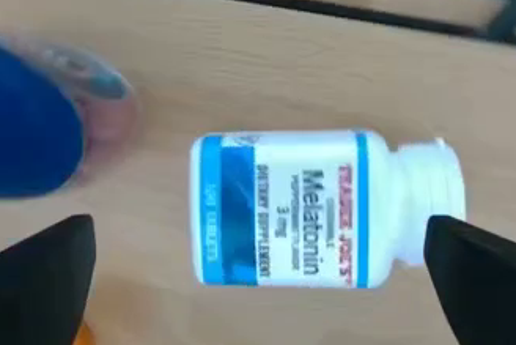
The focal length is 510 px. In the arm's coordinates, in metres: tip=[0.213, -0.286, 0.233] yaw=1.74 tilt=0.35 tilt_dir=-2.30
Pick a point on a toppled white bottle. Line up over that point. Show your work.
Toppled white bottle: pixel (313, 207)
Where the gripper would land: (288, 193)
Offset right in the picture ≈ 0.007 m
Offset up in the picture ≈ -0.004 m
Picture right, in the arm's axes = (cos(yaw), sin(yaw)) = (cos(1.74), sin(1.74)) = (-0.168, 0.986)
Picture up, in the arm's axes = (-sin(yaw), cos(yaw)) = (-0.986, -0.168)
Move = offset right × picture right + offset up × picture up = 0.007 × (-0.168, 0.986) + (-0.004) × (-0.986, -0.168) = (0.003, 0.008) m
New position = tip + move = (0.213, -0.286) + (0.003, 0.008) = (0.216, -0.278) m
Distance to move = √(0.003² + 0.008²) = 0.009 m
Already lined up (within 0.02 m)? 0.009 < 0.02, so yes
